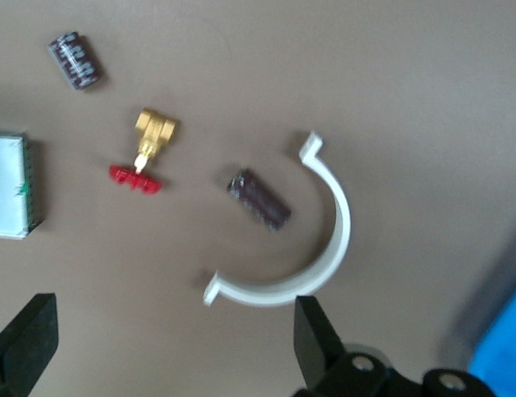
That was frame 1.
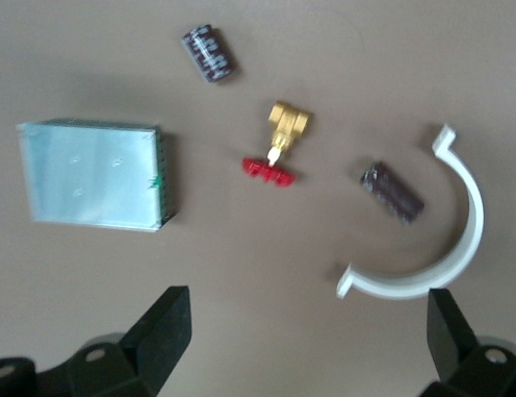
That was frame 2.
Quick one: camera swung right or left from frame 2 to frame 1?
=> right
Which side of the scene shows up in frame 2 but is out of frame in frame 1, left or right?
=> left
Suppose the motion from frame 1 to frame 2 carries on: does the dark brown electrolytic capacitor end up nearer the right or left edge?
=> right
